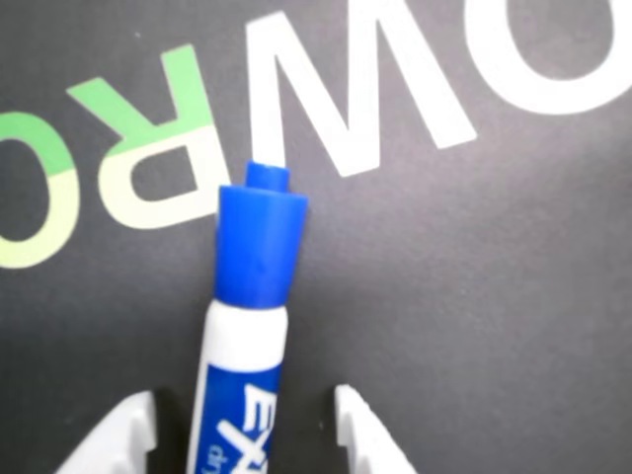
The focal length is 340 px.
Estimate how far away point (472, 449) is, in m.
0.08
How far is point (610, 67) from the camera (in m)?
0.07
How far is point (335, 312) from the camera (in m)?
0.08
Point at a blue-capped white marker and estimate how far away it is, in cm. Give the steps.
Location: (260, 217)
Edges: (206, 316), (287, 325)
Size in the image = √((287 − 206)² + (325 − 316)²) = 81 px
True size ≈ 1.6 cm
Depth = focal length × true size ÷ size in the image = 340 × 1.6 ÷ 81 = 6.7 cm
